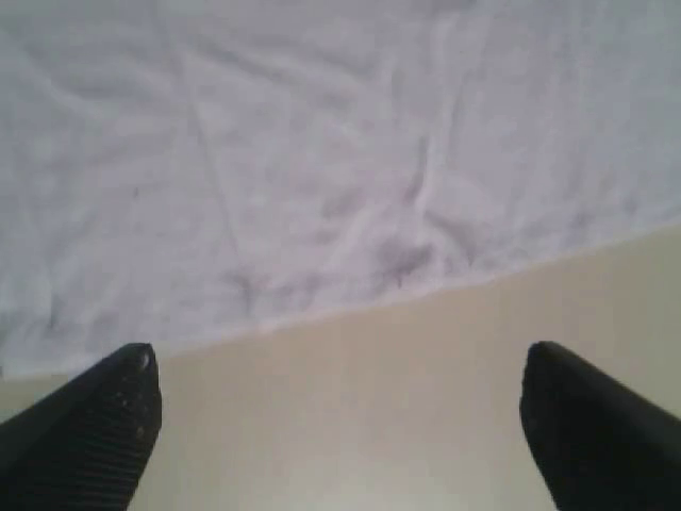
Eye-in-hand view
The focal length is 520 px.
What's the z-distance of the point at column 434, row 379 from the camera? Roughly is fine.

In this image, the depth of the point at column 434, row 379 is roughly 0.34 meters.

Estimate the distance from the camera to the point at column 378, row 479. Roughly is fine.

The range from the camera to the point at column 378, row 479 is 0.34 meters.

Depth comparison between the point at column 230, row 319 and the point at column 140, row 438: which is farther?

Seen from the camera, of the point at column 230, row 319 and the point at column 140, row 438 the further one is the point at column 230, row 319.

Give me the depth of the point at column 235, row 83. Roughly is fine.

Looking through the camera, the point at column 235, row 83 is about 0.29 meters away.

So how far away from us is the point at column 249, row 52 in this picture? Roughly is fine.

The distance between the lens and the point at column 249, row 52 is 0.29 meters.

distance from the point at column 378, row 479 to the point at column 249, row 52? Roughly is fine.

The segment joining the point at column 378, row 479 and the point at column 249, row 52 has a length of 0.28 meters.

